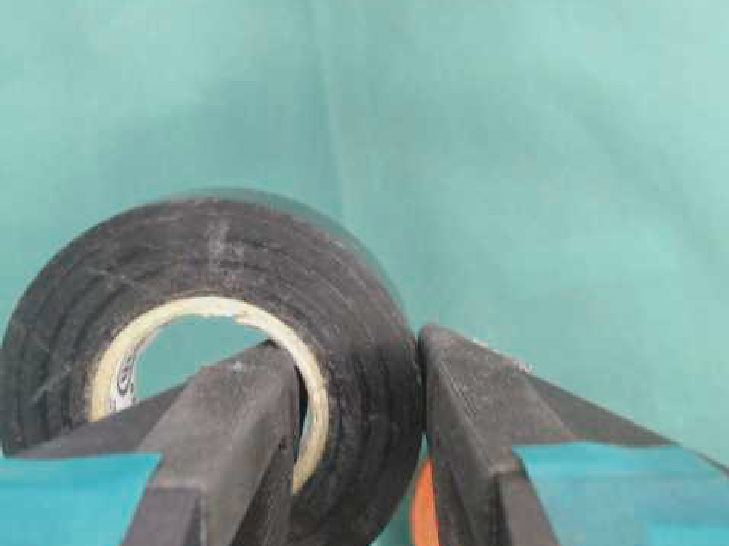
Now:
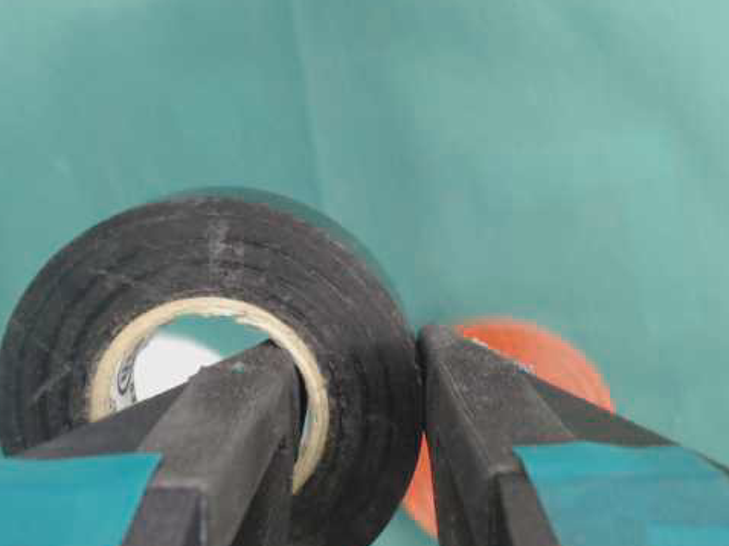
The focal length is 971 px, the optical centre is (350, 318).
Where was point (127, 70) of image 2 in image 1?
[169, 162]
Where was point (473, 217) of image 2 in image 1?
[490, 304]
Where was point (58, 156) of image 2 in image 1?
hidden
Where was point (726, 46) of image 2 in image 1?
[728, 151]
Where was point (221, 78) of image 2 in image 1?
[257, 171]
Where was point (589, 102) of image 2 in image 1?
[600, 200]
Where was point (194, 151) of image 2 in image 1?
hidden
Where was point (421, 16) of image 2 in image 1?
[444, 117]
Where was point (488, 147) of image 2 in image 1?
[505, 239]
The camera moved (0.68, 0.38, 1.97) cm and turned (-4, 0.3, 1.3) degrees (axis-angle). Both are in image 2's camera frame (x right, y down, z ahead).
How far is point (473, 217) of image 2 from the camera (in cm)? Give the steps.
In image 1: (490, 304)
Lens distortion: small
Corrected for the turn = (490, 304) rotated by (4, -0.3, -1.3) degrees = (484, 233)
Disparity in y = 233 - 217 = 16 px
Pixels from centre = 233 - 318 = -85 px
Depth = (focal length * move down - pixels from centre * move ahead) / disparity = (971 * 0.38 - (-85) * 1.97) / 16 = (368.98 - (-167.45)) / 16 = 536.43 / 16 = 33.5 cm
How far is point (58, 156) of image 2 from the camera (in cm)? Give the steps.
In image 1: hidden, so can't triangulate
Depth: about 32.9 cm
